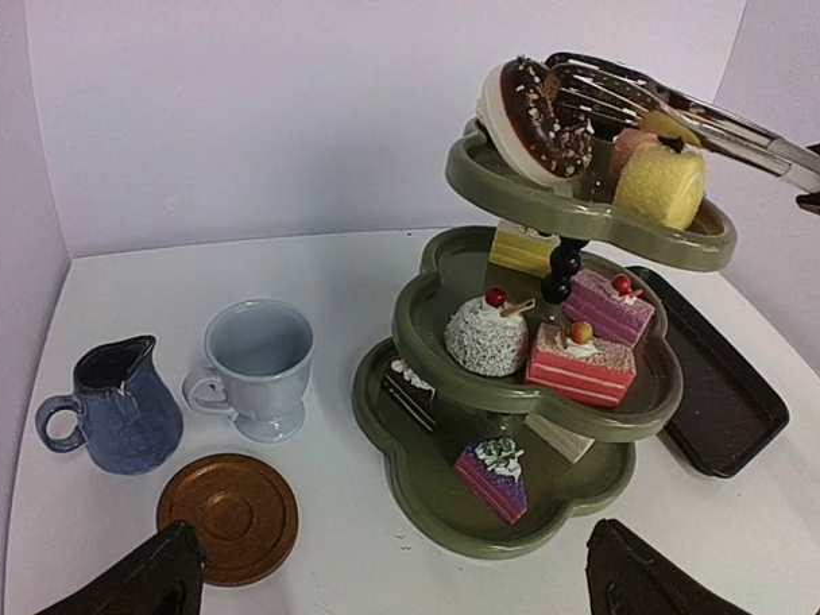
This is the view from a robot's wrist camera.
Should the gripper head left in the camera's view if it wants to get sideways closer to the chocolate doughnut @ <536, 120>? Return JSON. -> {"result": "no"}
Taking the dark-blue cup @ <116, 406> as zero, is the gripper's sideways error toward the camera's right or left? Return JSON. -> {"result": "right"}
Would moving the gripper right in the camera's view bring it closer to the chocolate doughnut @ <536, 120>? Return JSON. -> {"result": "yes"}
